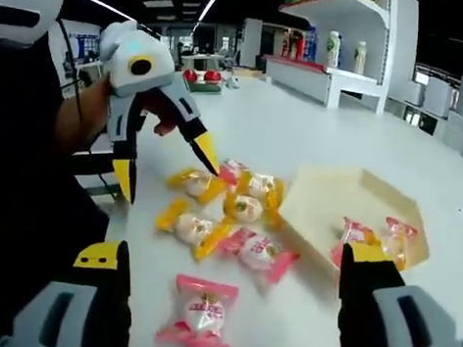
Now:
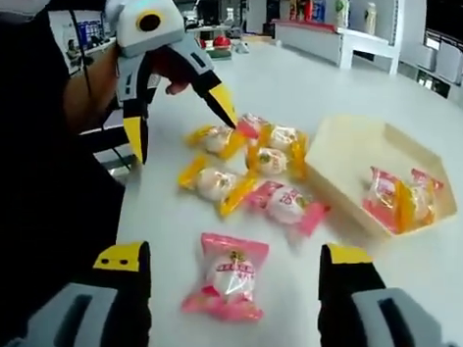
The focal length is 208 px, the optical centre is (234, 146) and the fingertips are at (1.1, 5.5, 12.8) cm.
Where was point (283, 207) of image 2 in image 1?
[254, 255]
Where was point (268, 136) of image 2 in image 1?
[246, 184]
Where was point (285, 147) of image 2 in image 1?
[262, 196]
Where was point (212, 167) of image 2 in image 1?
[190, 213]
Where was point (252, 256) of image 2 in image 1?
[222, 298]
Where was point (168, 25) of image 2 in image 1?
[159, 70]
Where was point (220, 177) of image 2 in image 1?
[197, 224]
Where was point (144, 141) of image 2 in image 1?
[133, 183]
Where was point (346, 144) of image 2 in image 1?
[322, 192]
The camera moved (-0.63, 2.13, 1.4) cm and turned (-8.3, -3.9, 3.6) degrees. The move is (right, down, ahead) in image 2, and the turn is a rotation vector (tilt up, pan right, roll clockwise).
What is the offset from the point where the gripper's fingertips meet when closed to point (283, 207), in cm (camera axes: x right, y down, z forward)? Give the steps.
Same point in image 1: (254, 255)
Lens distortion: too large to triangulate
Depth by eye ≈ 16.3 cm
Right of the camera ≈ 4.1 cm
Down from the camera ≈ 5.0 cm
Offset = (right, down, depth) - fingertips = (4.1, 5.0, 16.3) - (1.1, 5.5, 12.8) = (3.0, -0.5, 3.5) cm
Is that point where the fingertips would close? no
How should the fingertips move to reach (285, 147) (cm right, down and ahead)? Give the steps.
Same point in image 1: (262, 196)
Lens distortion: too large to triangulate
Depth by eye ≈ 24.0 cm
Right of the camera = (x - centre x) · depth / focal length = (285 - 234) · 24.0 / 208 = 5.9 cm
Down from the camera = (y - centre y) · depth / focal length = (147 - 146) · 24.0 / 208 = 0.1 cm
Offset = (right, down, depth) - fingertips = (5.9, 0.1, 24.0) - (1.1, 5.5, 12.8) = (4.8, -5.4, 11.2) cm
Is that point where the fingertips would close? no
